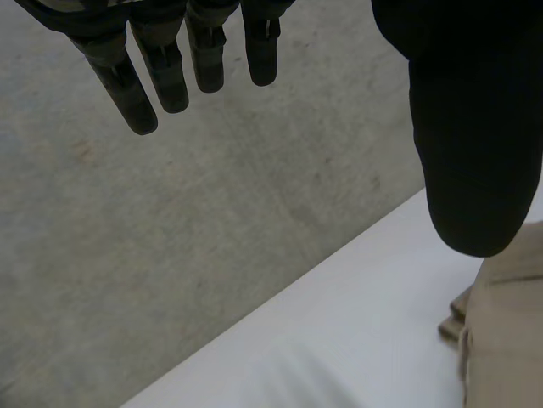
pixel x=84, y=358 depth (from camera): 558 millimetres
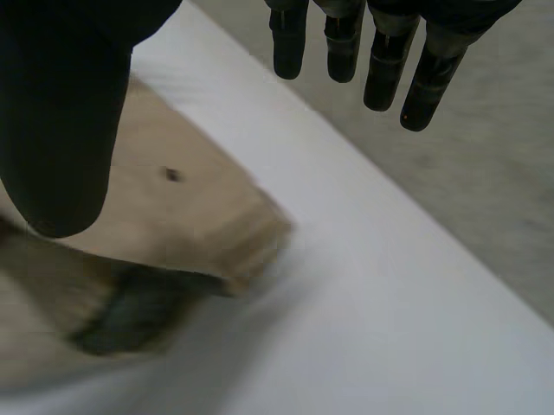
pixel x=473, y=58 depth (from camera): 562 millimetres
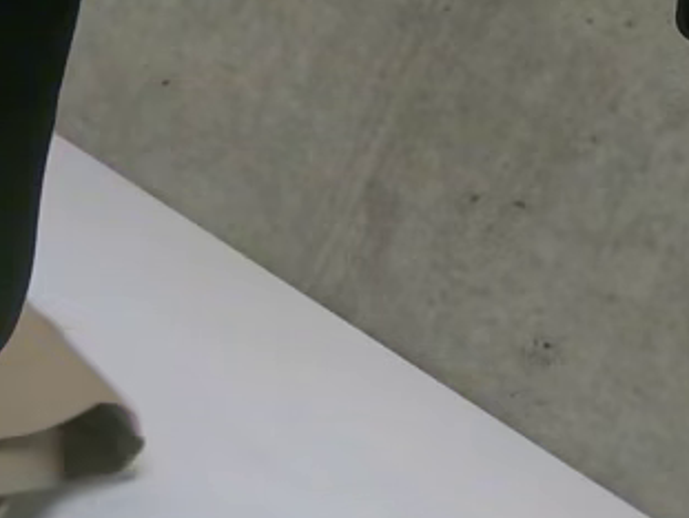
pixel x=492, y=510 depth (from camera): 593 millimetres
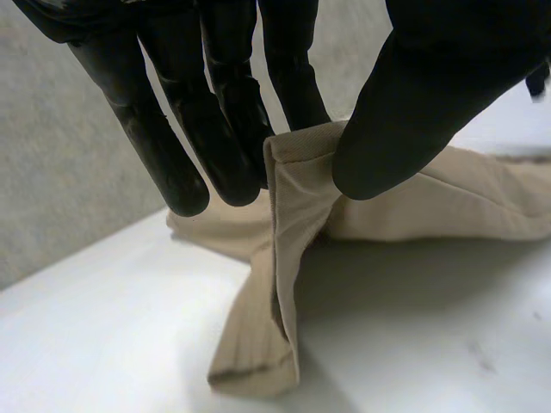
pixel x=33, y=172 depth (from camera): 648 millimetres
